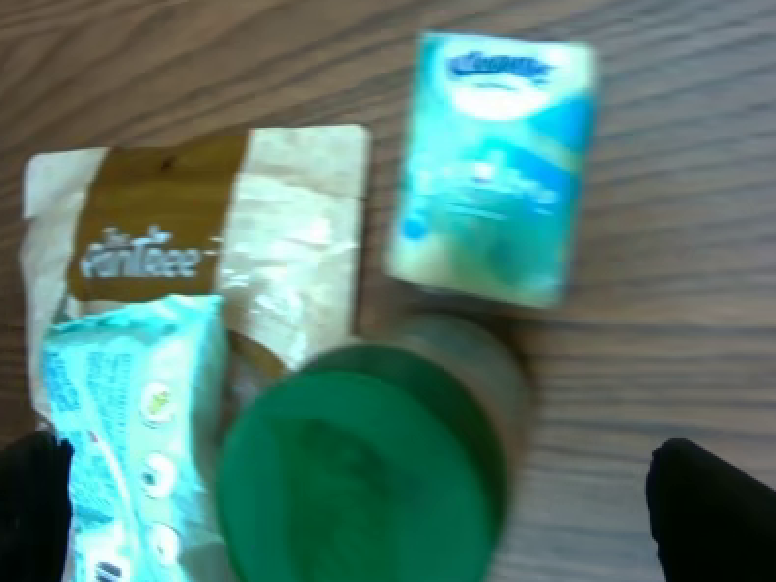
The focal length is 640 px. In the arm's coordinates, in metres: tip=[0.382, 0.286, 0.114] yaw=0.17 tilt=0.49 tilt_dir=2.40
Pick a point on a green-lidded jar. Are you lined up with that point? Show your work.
Green-lidded jar: at (370, 455)
Spot straight below the gripper: (444, 383)
Gap right in the image ≈ -0.015 m
Gap up in the image ≈ -0.014 m
Image right, in the arm's axes = (cos(yaw), sin(yaw)) = (cos(0.17), sin(0.17)) = (0.986, 0.169)
Image up, in the arm's axes = (-sin(yaw), cos(yaw)) = (-0.169, 0.986)
Move = gap right · image right + gap up · image up = -0.015 · (0.986, 0.169) + (-0.014) · (-0.169, 0.986) = (-0.012, -0.016) m
Goal = tip + move = (0.382, 0.286) + (-0.012, -0.016) = (0.370, 0.270) m
Length of the move = √((-0.012)² + (-0.016)²) = 0.02000 m
Lined up (within 0.02 m)? 0.02000 ≥ 0.02, so no
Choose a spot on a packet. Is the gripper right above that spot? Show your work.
Packet: at (501, 122)
Spot straight below the gripper: (444, 383)
Gap right in the image ≈ 0.006 m
Gap up in the image ≈ 0.062 m
Image right, in the arm's axes = (cos(yaw), sin(yaw)) = (cos(0.17), sin(0.17)) = (0.986, 0.169)
Image up, in the arm's axes = (-sin(yaw), cos(yaw)) = (-0.169, 0.986)
Move = gap right · image right + gap up · image up = 0.006 · (0.986, 0.169) + 0.062 · (-0.169, 0.986) = (-0.005, 0.062) m
Goal = tip + move = (0.382, 0.286) + (-0.005, 0.062) = (0.377, 0.348) m
Length of the move = √((-0.005)² + 0.062²) = 0.062 m
Lined up (within 0.02 m)? 0.062 ≥ 0.02, so no
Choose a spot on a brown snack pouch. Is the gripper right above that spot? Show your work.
Brown snack pouch: at (221, 215)
Spot straight below the gripper: (444, 383)
Gap right in the image ≈ -0.088 m
Gap up in the image ≈ 0.035 m
Image right, in the arm's axes = (cos(yaw), sin(yaw)) = (cos(0.17), sin(0.17)) = (0.986, 0.169)
Image up, in the arm's axes = (-sin(yaw), cos(yaw)) = (-0.169, 0.986)
Move = gap right · image right + gap up · image up = -0.088 · (0.986, 0.169) + 0.035 · (-0.169, 0.986) = (-0.093, 0.020) m
Goal = tip + move = (0.382, 0.286) + (-0.093, 0.020) = (0.289, 0.306) m
Length of the move = √((-0.093)² + 0.020²) = 0.095 m
Lined up (within 0.02 m)? 0.095 ≥ 0.02, so no
